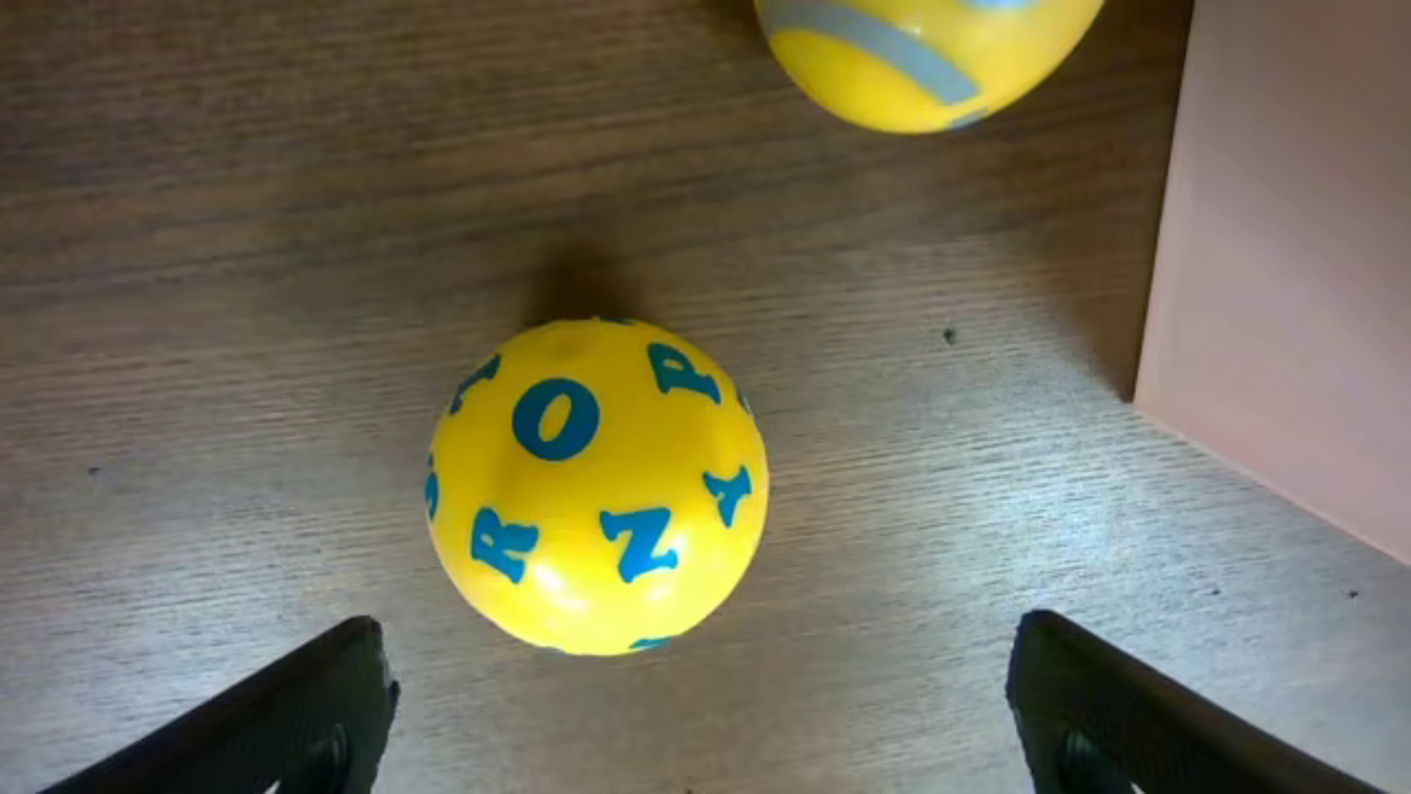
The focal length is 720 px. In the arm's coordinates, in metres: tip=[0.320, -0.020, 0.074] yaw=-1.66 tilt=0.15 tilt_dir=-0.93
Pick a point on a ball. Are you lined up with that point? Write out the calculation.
Ball: at (600, 470)
Where the gripper would land: (684, 546)
Error right in the image ≈ -0.013 m
Error up in the image ≈ 0.013 m
Image right, in the arm's axes = (cos(yaw), sin(yaw)) = (cos(-1.66), sin(-1.66)) = (-0.089, -0.996)
Image up, in the arm's axes = (-sin(yaw), cos(yaw)) = (0.996, -0.089)
Move = error right × image right + error up × image up = -0.013 × (-0.089, -0.996) + 0.013 × (0.996, -0.089) = (0.014, 0.012) m
Target = tip + move = (0.320, -0.020) + (0.014, 0.012) = (0.334, -0.008) m
Length of the move = √(0.014² + 0.012²) = 0.018 m
Lined up (within 0.02 m)? 0.018 < 0.02, so yes
